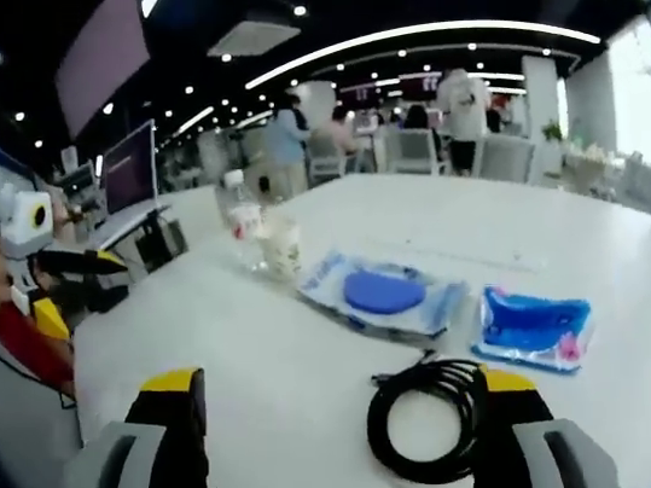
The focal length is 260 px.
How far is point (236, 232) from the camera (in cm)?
41.1
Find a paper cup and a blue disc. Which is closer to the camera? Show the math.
Paper cup: at (277, 236), depth ≈ 35.8 cm
Blue disc: at (371, 292), depth ≈ 31.7 cm
Compare the depths: 31.7 < 35.8
Answer: blue disc
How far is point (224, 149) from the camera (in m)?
4.535
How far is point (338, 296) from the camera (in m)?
0.338
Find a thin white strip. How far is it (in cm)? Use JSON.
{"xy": [207, 111], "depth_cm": 405.2}
